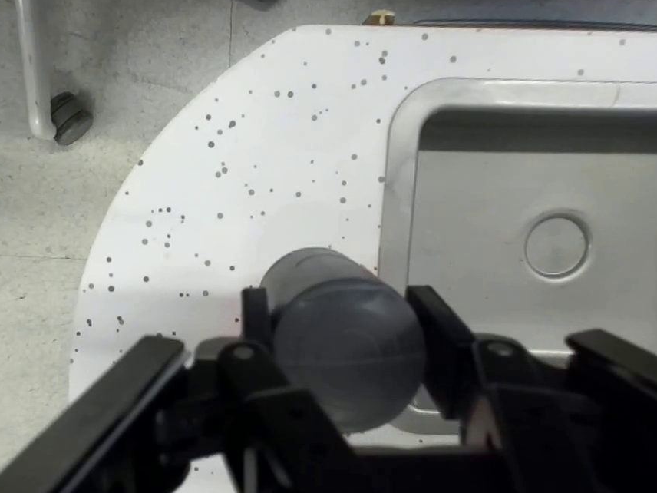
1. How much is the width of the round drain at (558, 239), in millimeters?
38 mm
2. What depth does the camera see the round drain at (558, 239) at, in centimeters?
34.7 cm
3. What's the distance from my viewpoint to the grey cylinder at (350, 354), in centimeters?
14.6 cm
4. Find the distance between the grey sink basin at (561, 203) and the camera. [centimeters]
34.3 cm
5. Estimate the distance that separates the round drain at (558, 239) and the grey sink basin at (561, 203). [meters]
0.022 m
